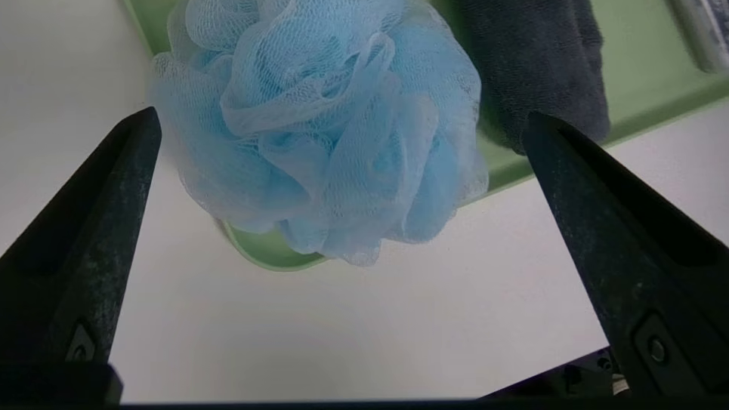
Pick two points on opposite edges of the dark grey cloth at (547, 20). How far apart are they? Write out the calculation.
Real size ≈ 5.9 cm
Endpoints: (468, 37), (591, 12)
Size in pixels = √((591 - 468)² + (37 - 12)²) = 126 px
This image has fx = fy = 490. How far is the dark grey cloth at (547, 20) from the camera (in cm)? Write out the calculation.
Depth = focal length × real size / size in pixels = 490 × 5.9 / 126 = 22.9 cm
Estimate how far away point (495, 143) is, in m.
0.28
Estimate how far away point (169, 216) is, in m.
0.28
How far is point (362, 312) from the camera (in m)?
0.30
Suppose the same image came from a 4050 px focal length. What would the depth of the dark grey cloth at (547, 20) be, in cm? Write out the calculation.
Depth = focal length × real size / size in pixels = 4050 × 5.9 / 126 = 189.6 cm
